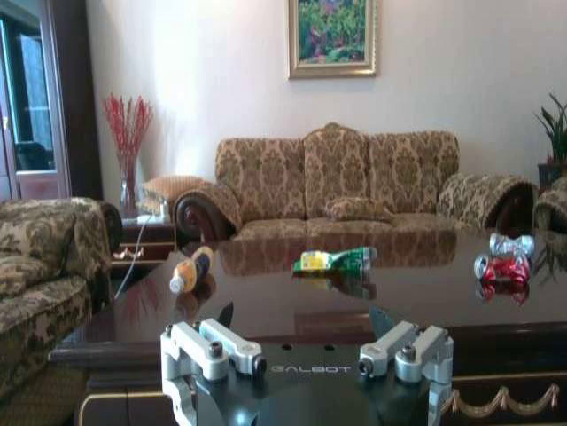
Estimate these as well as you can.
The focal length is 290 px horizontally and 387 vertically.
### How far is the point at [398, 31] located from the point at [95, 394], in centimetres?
Roughly 288.8 centimetres in a straight line.

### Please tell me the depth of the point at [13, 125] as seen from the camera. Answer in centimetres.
226.7 centimetres from the camera.

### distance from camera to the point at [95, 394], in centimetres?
It's roughly 63.4 centimetres from the lens.

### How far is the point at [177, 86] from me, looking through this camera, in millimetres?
Close to 2633 millimetres.

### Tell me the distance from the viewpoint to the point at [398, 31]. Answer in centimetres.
The point at [398, 31] sits about 260.4 centimetres away.

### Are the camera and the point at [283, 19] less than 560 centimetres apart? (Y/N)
Y.

